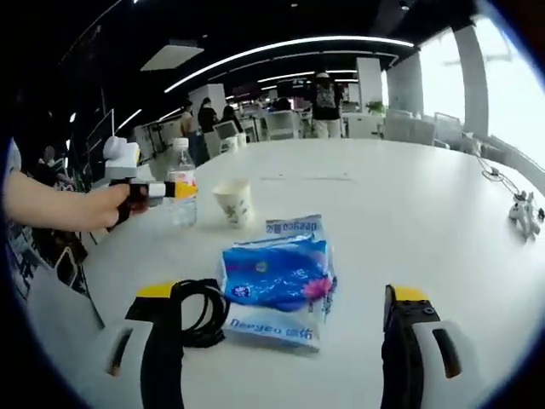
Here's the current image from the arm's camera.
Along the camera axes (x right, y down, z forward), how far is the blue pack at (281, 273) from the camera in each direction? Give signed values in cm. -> (0.0, 8.1, 21.4)
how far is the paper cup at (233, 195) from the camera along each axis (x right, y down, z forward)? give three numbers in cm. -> (-8.3, -2.2, 30.6)
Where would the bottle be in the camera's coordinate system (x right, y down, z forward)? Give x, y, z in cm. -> (-18.6, -6.9, 29.3)
